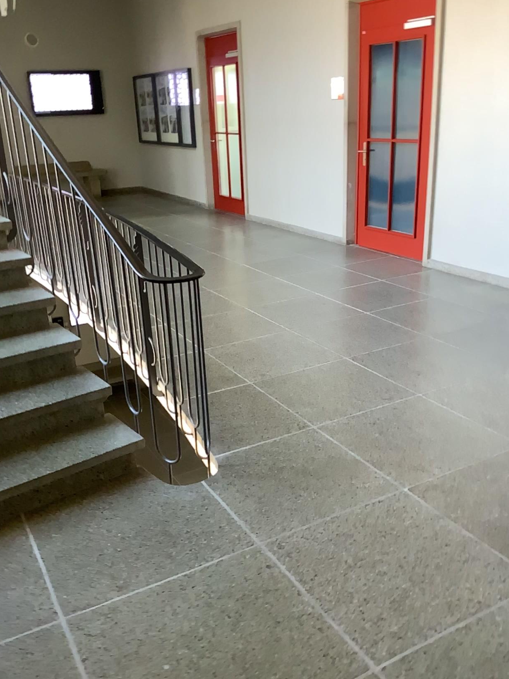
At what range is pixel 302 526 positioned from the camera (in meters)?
2.52

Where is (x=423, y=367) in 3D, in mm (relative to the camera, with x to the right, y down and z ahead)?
(1014, 166, 3954)

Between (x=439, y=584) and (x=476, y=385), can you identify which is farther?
(x=476, y=385)

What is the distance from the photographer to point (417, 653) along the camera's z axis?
1.90 m

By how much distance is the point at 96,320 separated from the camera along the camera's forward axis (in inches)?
122

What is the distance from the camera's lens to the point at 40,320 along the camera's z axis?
3.46 meters

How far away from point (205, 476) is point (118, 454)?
0.40m

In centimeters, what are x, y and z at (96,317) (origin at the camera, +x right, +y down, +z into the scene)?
(-74, -10, 311)

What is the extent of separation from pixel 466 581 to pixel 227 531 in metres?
0.88

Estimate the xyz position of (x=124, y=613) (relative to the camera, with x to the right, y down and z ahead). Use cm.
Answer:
(-42, 88, 210)

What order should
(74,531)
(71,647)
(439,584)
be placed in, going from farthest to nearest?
(74,531) → (439,584) → (71,647)

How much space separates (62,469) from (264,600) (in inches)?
42.6

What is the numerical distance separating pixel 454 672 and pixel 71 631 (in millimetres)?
1146

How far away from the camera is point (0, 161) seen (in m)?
4.23

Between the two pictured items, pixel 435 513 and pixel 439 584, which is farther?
pixel 435 513

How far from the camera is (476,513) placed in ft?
8.34

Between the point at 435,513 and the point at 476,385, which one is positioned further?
the point at 476,385

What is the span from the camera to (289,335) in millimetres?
4546

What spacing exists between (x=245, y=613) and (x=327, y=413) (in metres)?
1.47

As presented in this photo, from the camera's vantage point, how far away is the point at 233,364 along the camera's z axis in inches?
162

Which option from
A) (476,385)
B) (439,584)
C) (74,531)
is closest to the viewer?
(439,584)

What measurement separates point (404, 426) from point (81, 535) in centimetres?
162

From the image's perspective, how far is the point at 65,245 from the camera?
3264 millimetres
